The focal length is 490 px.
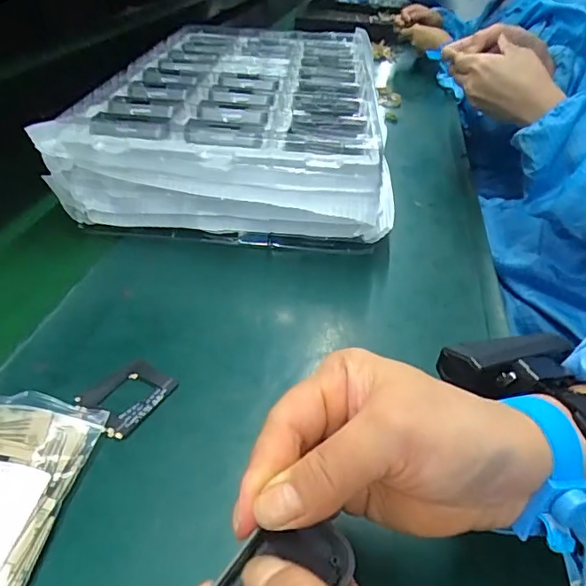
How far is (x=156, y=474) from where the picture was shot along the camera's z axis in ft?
0.910

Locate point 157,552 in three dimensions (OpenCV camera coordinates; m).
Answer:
(-0.070, 0.134, 0.253)

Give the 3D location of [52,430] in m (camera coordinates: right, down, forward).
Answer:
(-0.137, 0.079, 0.281)

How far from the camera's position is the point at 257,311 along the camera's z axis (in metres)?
0.425

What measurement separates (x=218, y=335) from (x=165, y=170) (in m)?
0.164

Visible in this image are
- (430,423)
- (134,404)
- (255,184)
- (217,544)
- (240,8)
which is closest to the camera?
(430,423)

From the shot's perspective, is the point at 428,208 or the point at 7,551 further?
the point at 428,208

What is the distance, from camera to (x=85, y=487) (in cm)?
26.7

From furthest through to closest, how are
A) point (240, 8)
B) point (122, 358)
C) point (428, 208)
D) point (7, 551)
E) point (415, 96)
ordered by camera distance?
point (240, 8) > point (415, 96) > point (428, 208) > point (122, 358) > point (7, 551)

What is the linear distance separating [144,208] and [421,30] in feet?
2.650

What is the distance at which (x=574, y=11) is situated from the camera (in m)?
0.850

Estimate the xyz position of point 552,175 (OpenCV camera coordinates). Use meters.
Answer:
(0.282, -0.127, 0.533)

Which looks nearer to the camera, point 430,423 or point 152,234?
point 430,423

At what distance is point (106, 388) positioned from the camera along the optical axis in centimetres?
33.1

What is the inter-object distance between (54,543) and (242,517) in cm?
12.8

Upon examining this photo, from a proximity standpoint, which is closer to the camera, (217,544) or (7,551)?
(7,551)

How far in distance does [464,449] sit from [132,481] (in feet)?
0.602

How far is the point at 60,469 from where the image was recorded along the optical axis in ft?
0.878

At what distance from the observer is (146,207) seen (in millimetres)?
464

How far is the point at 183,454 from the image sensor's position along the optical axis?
289 mm

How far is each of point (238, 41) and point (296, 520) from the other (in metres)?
0.802

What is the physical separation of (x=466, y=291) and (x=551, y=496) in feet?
0.834

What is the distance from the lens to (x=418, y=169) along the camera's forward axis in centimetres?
67.3
